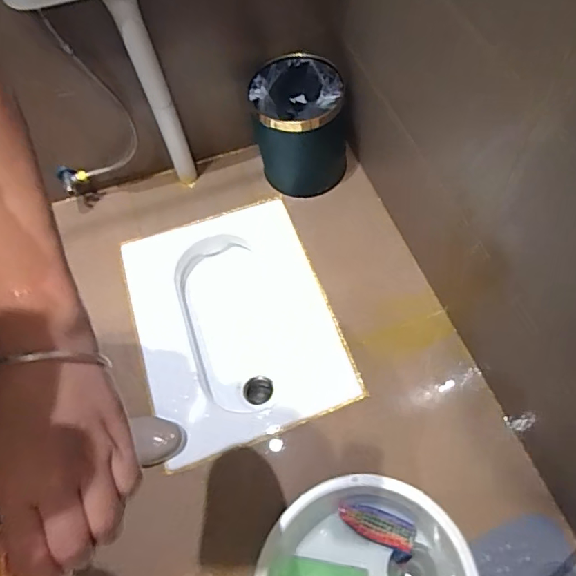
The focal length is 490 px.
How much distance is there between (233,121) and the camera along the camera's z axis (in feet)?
4.353

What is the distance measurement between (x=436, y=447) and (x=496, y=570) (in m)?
0.234

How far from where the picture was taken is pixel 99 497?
11.29 inches

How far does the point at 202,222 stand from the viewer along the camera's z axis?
1262 mm

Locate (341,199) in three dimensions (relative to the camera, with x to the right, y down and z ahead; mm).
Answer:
(145, -229, 1258)

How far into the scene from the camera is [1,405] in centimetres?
29.0

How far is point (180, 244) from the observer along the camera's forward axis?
1.255 metres

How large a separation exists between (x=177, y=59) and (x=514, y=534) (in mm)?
1297

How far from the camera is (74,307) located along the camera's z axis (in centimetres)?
31.0

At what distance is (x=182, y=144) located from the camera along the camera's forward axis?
4.160 ft

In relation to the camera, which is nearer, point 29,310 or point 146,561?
point 29,310

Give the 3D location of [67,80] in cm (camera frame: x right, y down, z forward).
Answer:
(-45.1, -43.2, 106.1)

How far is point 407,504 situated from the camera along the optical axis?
838 millimetres

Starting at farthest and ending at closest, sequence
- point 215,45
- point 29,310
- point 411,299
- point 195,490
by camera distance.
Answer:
point 215,45, point 411,299, point 195,490, point 29,310

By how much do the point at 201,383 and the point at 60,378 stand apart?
2.685 feet

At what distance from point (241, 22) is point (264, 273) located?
2.005 feet

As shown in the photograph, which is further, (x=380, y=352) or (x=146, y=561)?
(x=380, y=352)

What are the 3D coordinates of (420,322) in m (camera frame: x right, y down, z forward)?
(0.302, 0.078, 1.071)

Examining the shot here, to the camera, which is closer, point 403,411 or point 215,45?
point 403,411

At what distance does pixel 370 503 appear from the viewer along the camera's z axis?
2.847ft

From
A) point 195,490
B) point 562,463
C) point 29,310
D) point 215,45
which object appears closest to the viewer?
point 29,310

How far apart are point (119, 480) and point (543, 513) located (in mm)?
865

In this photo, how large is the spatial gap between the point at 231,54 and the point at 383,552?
1158mm
